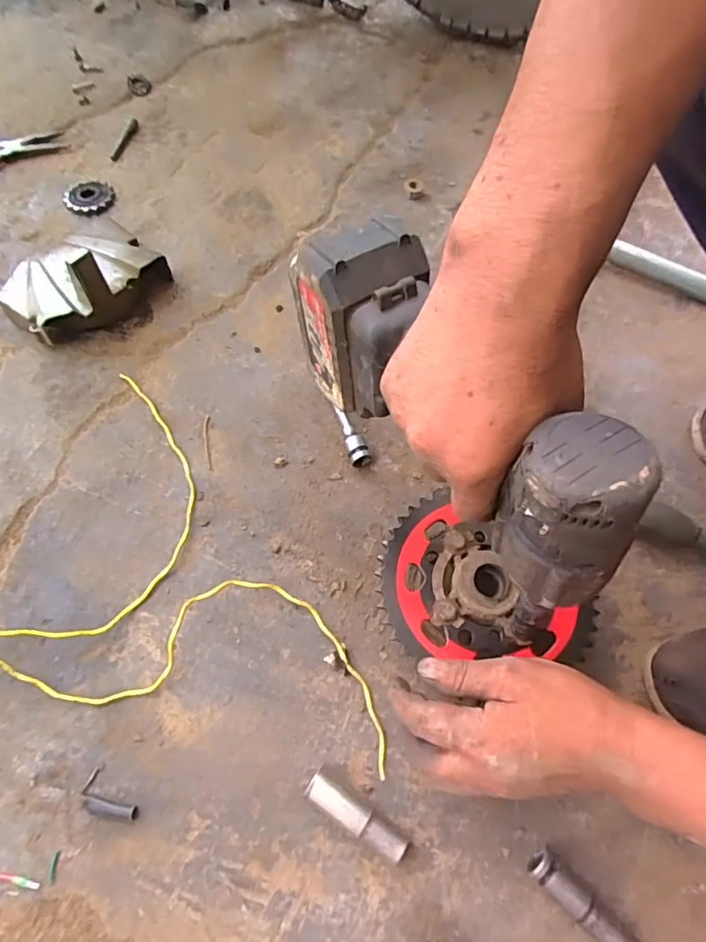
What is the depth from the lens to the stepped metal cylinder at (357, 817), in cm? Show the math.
Edge pixels: (309, 781), (405, 854)
True size across the line of sight ~ 8.6 cm
Size in the image = sqrt((405 - 309)**2 + (854 - 781)**2) = 121 px
Focal length ~ 530 px
Depth = focal length * true size / size in the image = 530 * 8.6 / 121 = 37.7 cm
